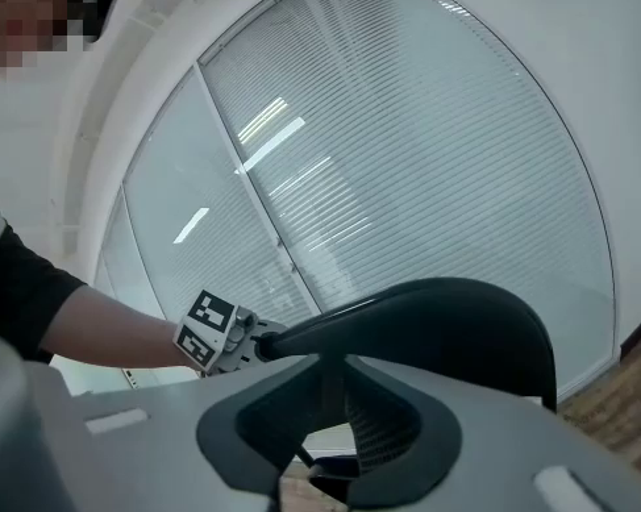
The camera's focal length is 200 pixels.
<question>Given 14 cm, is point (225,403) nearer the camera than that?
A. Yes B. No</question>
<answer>A</answer>
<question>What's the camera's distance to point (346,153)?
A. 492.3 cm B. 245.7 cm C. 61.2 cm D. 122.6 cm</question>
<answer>C</answer>
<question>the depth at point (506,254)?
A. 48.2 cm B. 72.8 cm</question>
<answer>A</answer>
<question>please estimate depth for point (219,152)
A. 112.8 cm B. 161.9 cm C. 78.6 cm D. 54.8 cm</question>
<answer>C</answer>
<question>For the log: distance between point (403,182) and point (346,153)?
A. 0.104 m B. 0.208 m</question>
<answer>B</answer>
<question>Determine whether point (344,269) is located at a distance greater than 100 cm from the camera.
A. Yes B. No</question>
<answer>B</answer>
